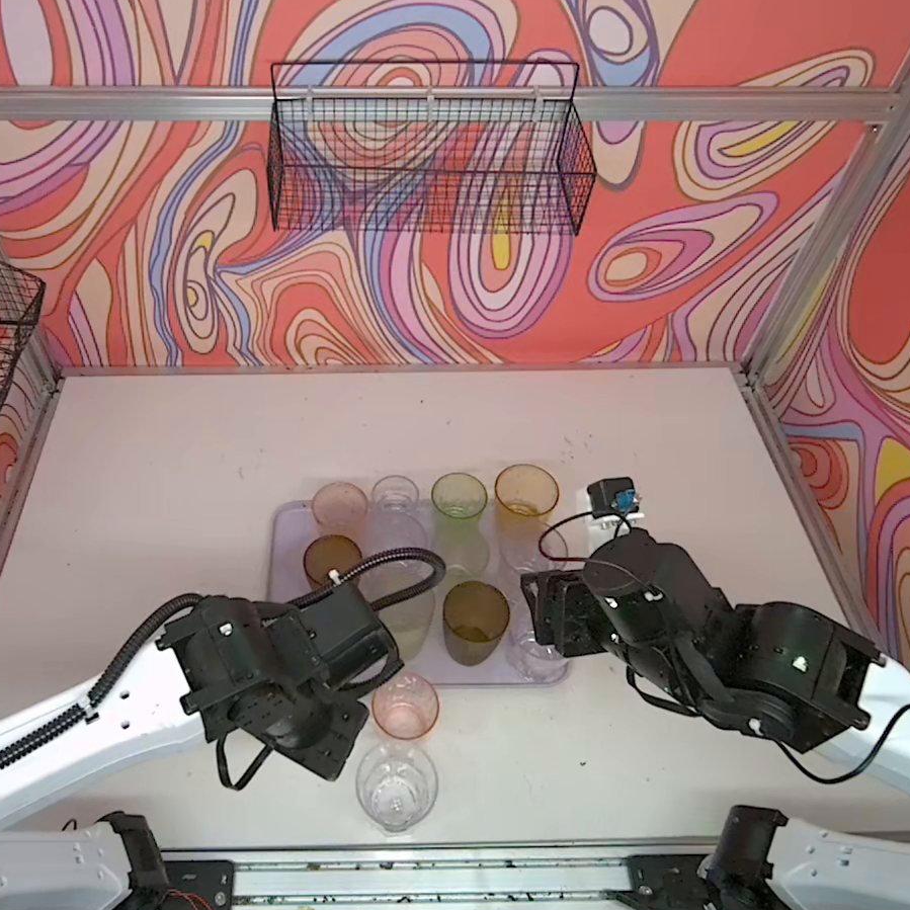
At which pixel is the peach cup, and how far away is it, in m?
(340, 507), 1.013 m
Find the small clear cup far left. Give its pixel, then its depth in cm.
(395, 498), 103.0 cm
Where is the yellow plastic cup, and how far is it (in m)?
(522, 490), 1.025 m
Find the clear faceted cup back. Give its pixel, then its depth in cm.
(548, 666), 85.4 cm
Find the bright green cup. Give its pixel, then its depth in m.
(459, 498), 1.036 m
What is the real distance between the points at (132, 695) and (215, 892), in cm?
41.5
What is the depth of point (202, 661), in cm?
47.9
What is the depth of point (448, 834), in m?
0.796
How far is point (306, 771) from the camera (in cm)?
62.7
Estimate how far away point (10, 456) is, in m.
1.167
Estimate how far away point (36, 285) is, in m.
0.862
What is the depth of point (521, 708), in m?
0.884
